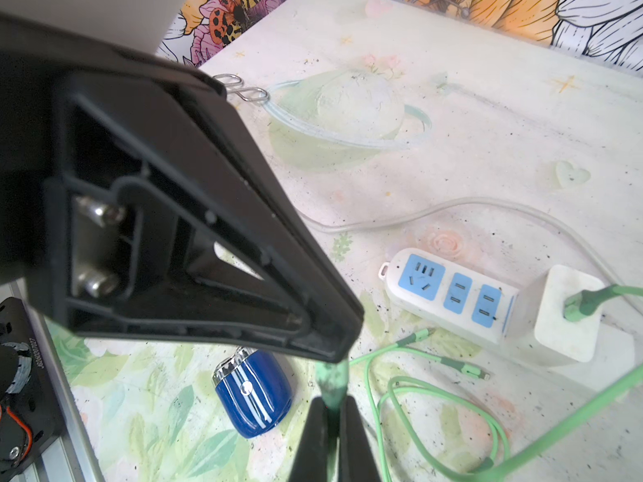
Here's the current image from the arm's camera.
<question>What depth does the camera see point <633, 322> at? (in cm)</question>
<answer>22.4 cm</answer>
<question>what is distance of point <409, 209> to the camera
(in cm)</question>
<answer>31.8 cm</answer>
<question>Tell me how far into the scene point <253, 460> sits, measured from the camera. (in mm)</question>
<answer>240 mm</answer>
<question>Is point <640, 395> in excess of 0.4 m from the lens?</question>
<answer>no</answer>
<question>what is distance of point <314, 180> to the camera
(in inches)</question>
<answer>14.4 in</answer>
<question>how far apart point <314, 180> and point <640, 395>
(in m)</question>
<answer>0.359 m</answer>
